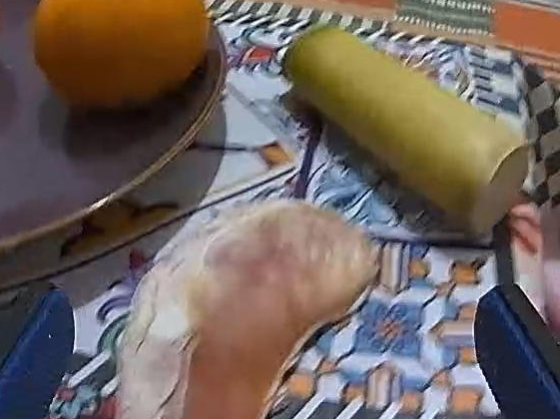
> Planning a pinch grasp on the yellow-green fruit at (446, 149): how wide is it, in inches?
I'd put it at 1.3in.
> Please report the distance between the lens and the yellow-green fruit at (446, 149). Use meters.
I'd estimate 0.188m.
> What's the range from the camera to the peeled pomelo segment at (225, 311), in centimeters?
Close to 15.2cm.
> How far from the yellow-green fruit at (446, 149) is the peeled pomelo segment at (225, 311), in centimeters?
8.6cm
